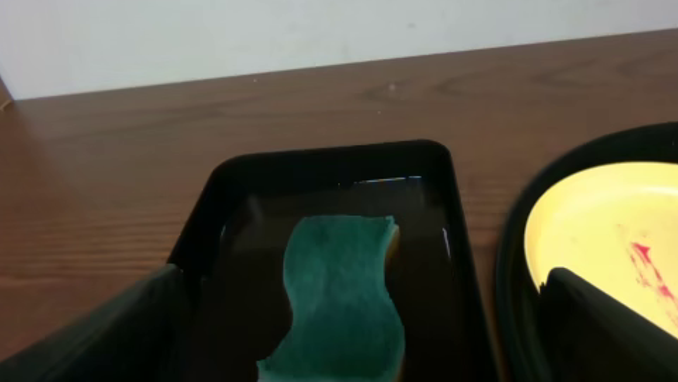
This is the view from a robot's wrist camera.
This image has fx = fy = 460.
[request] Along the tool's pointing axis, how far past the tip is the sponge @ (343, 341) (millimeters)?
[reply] Roughly 91 mm.
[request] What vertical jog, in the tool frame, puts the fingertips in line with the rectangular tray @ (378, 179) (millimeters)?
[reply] Down: 135 mm.
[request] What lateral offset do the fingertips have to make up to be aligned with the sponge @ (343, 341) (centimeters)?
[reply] Left: 1 cm.
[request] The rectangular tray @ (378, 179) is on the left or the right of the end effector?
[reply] Right.
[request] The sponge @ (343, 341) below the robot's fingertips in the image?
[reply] Yes.
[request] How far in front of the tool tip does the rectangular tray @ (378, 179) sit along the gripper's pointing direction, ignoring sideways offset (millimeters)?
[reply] Roughly 256 mm.
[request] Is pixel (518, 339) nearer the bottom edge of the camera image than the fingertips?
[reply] Yes.
